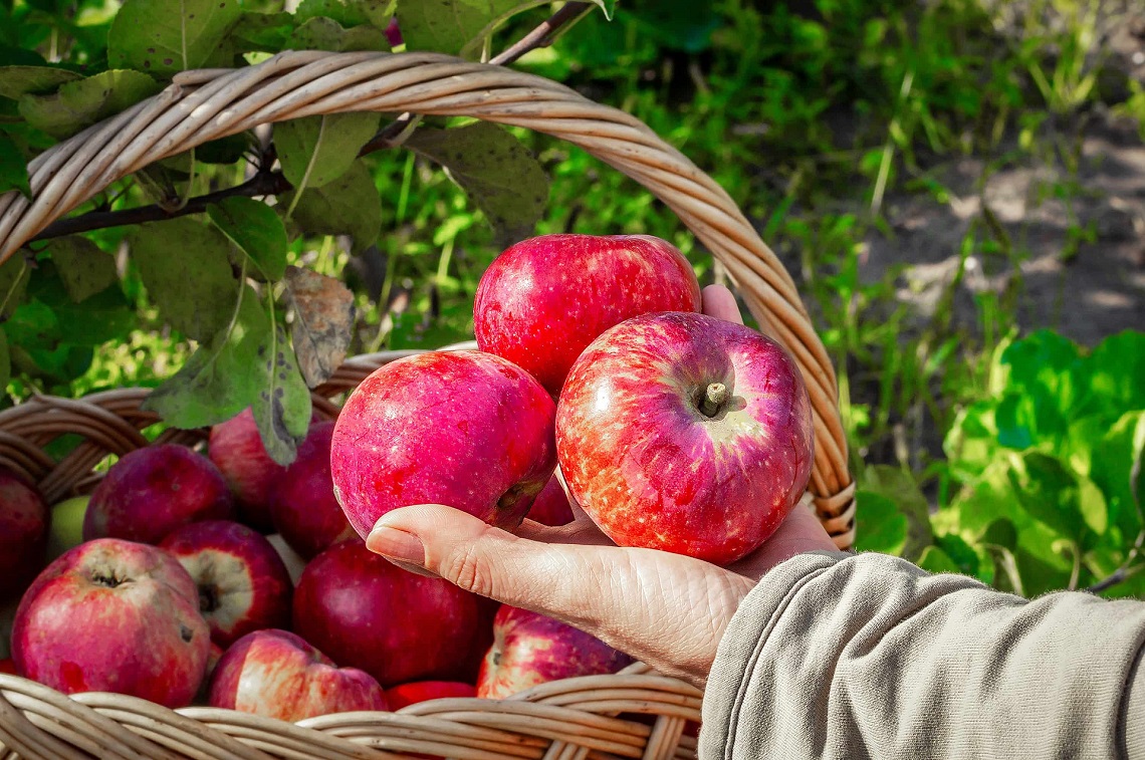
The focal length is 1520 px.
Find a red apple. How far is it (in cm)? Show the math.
Location: (685, 435)
Edges: (565, 390), (807, 481)
Apparent span = √((807 − 565)² + (481 − 390)²) = 259 px
Real span ≈ 7.2 cm
Depth = focal length × real span ÷ apparent span = 1520 × 7.2 ÷ 259 = 42.3 cm
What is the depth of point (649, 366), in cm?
42.9
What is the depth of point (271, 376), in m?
0.549
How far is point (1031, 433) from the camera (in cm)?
73.3
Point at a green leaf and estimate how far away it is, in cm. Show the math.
Location: (242, 382)
Edges: (171, 376), (308, 393)
Apparent span = √((308 − 171)² + (393 − 376)²) = 138 px
Real span ≈ 5.0 cm
Depth = focal length × real span ÷ apparent span = 1520 × 5.0 ÷ 138 = 55.1 cm
